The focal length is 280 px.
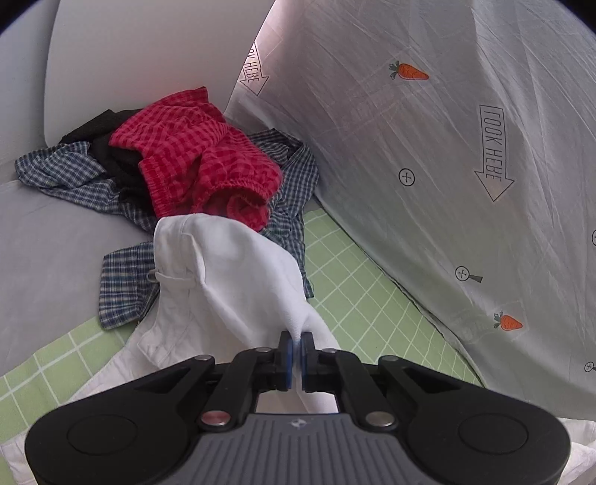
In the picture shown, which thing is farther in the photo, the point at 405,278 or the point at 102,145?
the point at 405,278

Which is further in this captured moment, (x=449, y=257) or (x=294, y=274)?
(x=449, y=257)

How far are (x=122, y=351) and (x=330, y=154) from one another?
0.46m

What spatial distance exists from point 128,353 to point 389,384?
240 mm

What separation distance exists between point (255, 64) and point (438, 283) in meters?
0.57

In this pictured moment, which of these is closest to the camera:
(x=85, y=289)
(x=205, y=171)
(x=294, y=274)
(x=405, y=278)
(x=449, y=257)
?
(x=294, y=274)

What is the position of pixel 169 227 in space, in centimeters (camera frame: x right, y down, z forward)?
(-9.0, -3.2, 18.0)

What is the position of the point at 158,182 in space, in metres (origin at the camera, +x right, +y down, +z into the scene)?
(-0.160, -0.103, 0.280)

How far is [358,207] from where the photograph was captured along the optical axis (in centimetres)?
49.5

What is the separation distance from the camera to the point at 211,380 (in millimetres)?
87

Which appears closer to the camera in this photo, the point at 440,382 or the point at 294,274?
the point at 440,382

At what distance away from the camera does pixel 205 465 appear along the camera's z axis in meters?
0.04

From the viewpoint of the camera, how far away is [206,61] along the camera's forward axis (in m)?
0.38

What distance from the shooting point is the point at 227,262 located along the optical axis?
0.16m

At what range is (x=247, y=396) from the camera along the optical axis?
73 mm

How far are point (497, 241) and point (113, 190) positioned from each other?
0.58 meters

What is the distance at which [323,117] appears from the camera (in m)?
0.47

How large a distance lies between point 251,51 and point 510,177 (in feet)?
1.75

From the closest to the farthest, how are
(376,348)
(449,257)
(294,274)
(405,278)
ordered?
(294,274), (376,348), (449,257), (405,278)

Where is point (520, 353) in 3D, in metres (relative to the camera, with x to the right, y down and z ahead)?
(0.446, 0.160, 0.407)

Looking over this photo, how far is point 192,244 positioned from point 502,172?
41.5cm

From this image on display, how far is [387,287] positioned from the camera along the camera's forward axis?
483mm

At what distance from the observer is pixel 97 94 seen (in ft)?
0.92
